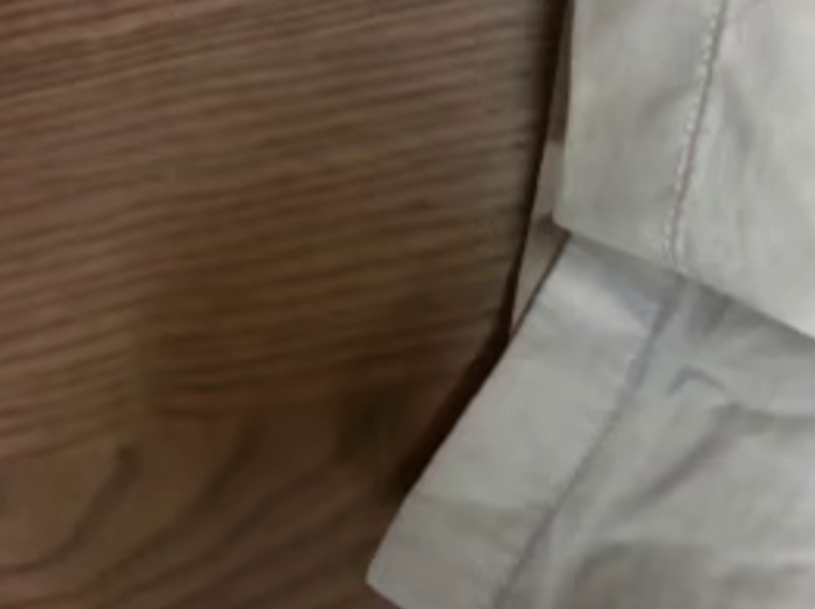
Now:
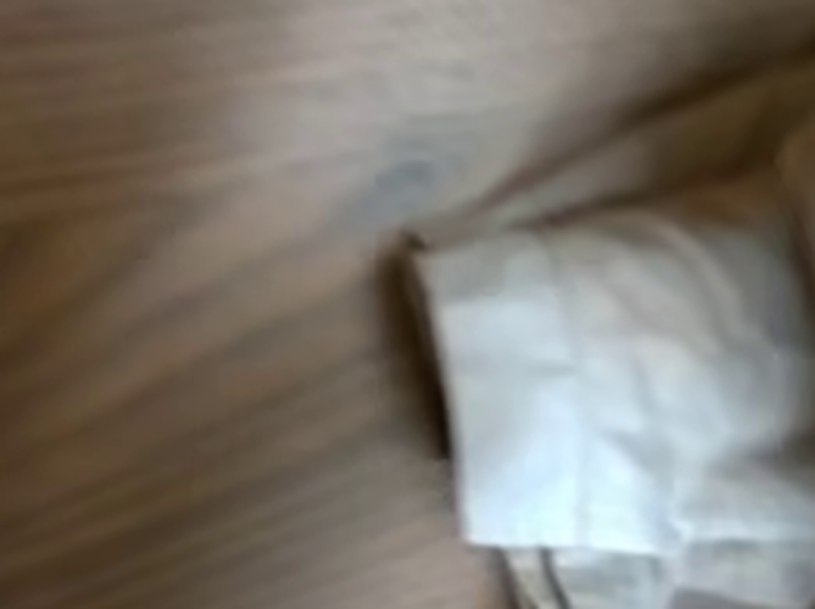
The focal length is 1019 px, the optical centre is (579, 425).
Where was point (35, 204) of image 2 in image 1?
[396, 372]
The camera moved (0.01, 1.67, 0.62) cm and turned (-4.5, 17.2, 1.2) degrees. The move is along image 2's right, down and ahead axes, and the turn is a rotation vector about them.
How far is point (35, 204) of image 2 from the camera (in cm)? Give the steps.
Match in image 1: (396, 372)
Lens distortion: small
Without the rotation = (396, 372) rotated by (4.5, -17.2, -1.2) degrees = (46, 288)
Shift in y = 288 − 204 = 84 px
Pixels from centre = 288 − 425 = -137 px
Depth = (focal length × move down − pixels from centre × move ahead) / shift = (1019 × 1.67 − (-137) × 0.62) / 84 = (1701.73 − (-84.94)) / 84 = 1786.67 / 84 = 21.3 cm
